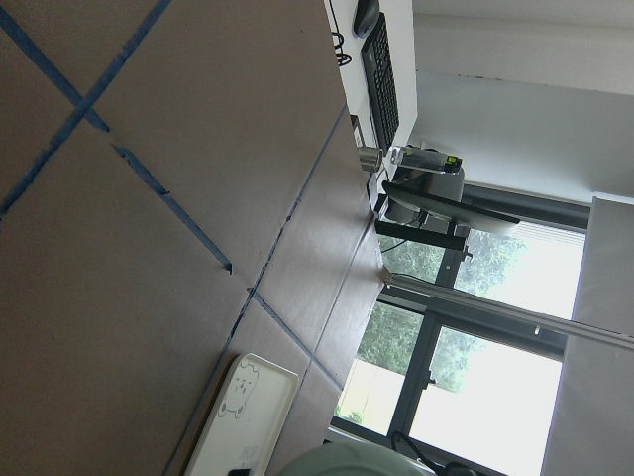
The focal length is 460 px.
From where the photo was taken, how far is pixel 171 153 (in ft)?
1.530

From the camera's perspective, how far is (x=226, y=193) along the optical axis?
0.572 m

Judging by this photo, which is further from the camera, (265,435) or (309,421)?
(309,421)

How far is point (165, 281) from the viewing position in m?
0.506

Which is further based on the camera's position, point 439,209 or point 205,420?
point 439,209

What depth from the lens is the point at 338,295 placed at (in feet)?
3.639

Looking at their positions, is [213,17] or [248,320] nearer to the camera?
[213,17]

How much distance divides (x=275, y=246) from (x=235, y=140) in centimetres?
21.9

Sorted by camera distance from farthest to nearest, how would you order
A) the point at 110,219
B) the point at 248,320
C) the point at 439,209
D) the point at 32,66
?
the point at 439,209, the point at 248,320, the point at 110,219, the point at 32,66

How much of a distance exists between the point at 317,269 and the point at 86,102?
2.045 feet

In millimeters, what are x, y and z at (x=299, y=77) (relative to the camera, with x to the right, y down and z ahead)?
(-26, -238, 673)

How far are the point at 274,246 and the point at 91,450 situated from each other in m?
0.372

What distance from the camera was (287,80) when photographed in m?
0.643

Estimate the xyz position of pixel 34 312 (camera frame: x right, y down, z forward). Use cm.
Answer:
(-22.6, 5.7, 36.7)

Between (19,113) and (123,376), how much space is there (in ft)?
0.922

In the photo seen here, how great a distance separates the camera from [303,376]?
1.014 metres

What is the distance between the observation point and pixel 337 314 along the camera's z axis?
1.141 metres

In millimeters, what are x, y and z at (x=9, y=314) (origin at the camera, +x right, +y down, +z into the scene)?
(-233, 56, 347)

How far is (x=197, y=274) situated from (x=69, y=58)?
0.921 feet

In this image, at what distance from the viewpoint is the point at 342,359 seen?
1.285m

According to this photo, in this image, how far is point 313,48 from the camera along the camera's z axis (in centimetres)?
69.0

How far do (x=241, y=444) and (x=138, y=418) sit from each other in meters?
0.319

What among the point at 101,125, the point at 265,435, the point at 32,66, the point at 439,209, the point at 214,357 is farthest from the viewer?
the point at 439,209
